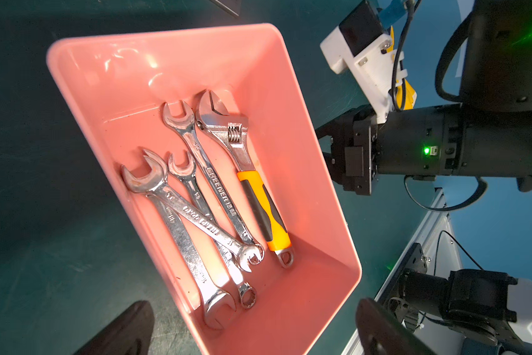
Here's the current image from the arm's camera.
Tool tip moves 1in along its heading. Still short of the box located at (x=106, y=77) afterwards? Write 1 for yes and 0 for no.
1

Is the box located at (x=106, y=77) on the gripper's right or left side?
left

